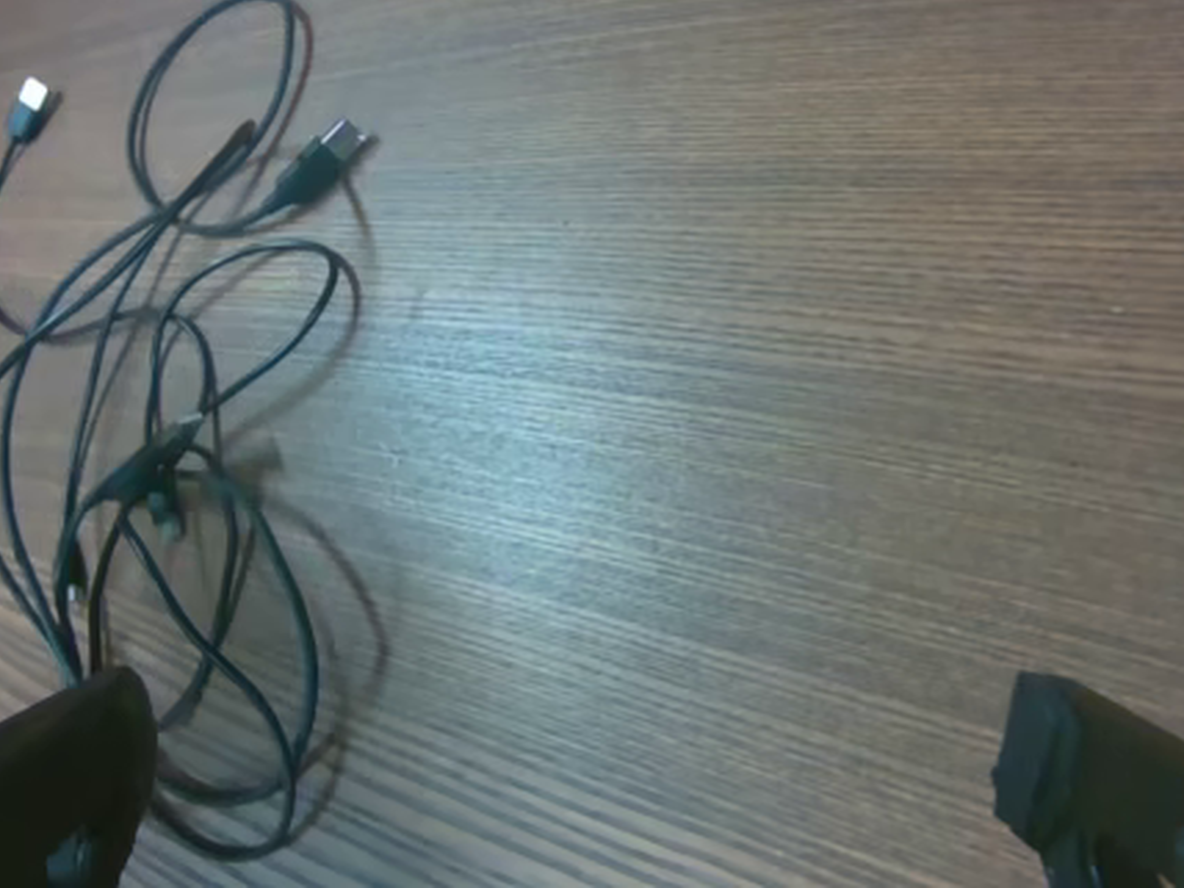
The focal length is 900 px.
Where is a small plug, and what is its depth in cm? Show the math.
Position in the image: (313, 172)
Endpoints: (281, 209), (354, 129)
Apparent size = sqrt((354 - 281)^2 + (209 - 129)^2) = 108 px
Real size ≈ 4.4 cm
Distance from the camera = focal length * real size / apparent size = 900 * 4.4 / 108 = 36.7 cm
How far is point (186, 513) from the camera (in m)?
0.343
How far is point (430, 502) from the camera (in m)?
0.293
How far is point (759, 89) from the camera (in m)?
0.277
